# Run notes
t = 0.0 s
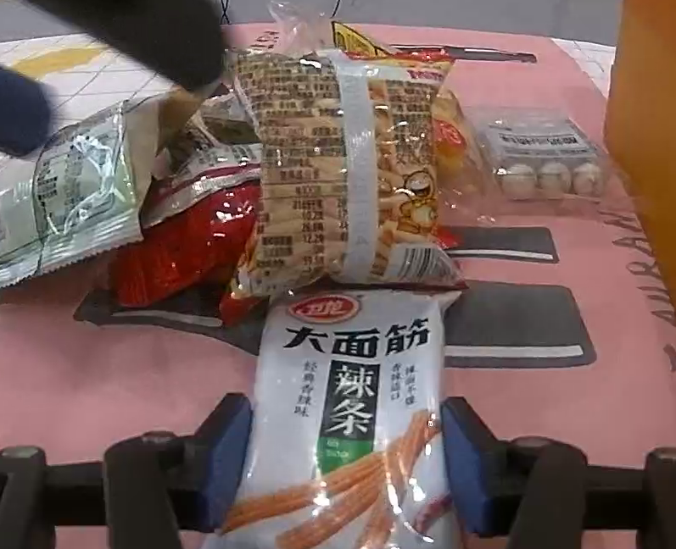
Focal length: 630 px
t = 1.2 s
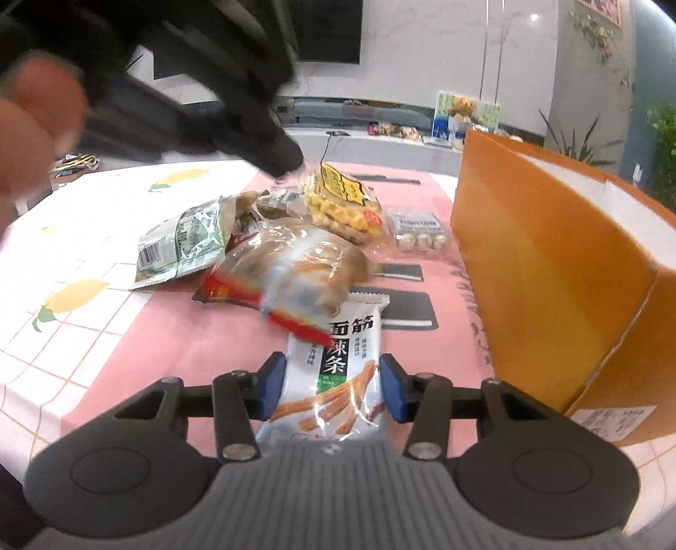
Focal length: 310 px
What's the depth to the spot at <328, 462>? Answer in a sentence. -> I'd say 5.2 cm.
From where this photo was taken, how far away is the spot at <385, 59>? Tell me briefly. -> Roughly 132.2 cm.
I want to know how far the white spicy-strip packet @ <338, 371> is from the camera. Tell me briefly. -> Around 13.6 cm.
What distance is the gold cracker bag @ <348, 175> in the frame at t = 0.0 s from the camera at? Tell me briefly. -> Estimated at 17.7 cm.
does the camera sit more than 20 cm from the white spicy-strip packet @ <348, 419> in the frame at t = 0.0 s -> no
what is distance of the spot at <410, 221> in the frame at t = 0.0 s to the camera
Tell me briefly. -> Approximately 18.4 cm.
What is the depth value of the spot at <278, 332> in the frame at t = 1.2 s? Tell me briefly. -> 19.2 cm from the camera.
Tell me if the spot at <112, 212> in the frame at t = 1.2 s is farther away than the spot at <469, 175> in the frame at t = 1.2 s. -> yes
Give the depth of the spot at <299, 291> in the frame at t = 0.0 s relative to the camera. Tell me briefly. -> Close to 19.3 cm.
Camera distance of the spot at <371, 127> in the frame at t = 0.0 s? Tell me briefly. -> 18.0 cm from the camera.
